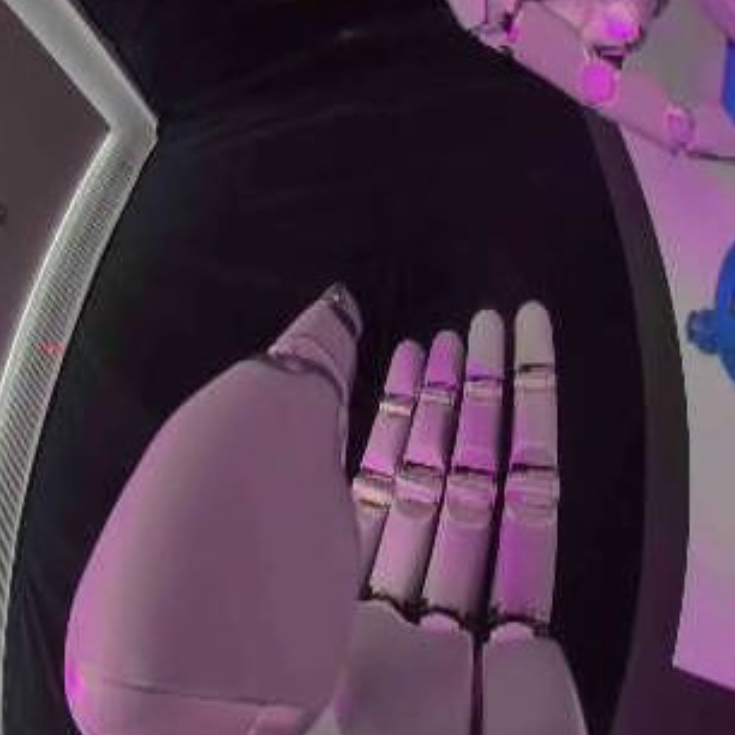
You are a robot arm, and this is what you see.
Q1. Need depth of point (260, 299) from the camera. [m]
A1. approximately 0.772 m

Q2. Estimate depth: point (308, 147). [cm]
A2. approximately 93.2 cm

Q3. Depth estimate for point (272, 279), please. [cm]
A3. approximately 78.2 cm

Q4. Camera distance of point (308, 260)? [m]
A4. approximately 0.769 m

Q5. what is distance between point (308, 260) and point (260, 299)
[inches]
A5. approximately 5.6 in

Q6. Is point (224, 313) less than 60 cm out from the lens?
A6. no

